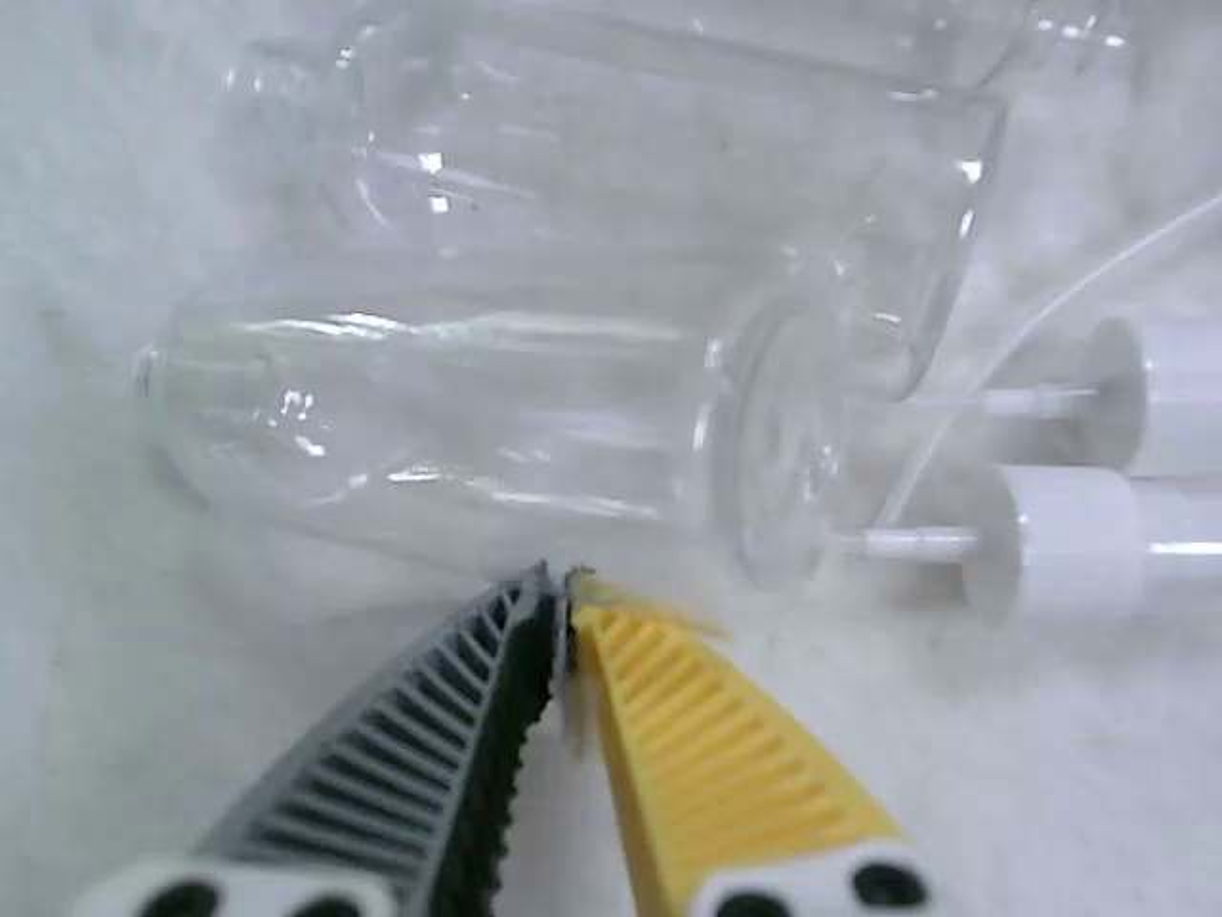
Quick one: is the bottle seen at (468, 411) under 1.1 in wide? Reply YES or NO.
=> NO
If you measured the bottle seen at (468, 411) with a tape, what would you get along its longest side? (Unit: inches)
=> In real life, the bottle seen at (468, 411) is about 5.2 in long.
